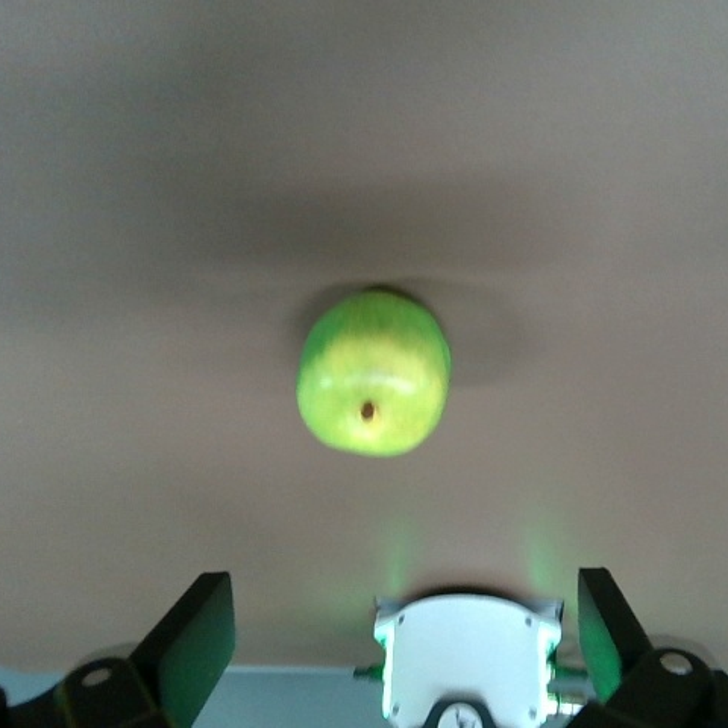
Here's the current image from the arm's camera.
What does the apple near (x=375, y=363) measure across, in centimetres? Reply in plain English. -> The apple near (x=375, y=363) is approximately 7.1 centimetres in width.
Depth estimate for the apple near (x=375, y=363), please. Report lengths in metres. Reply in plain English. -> The z-distance from the camera to the apple near (x=375, y=363) is 0.268 metres.
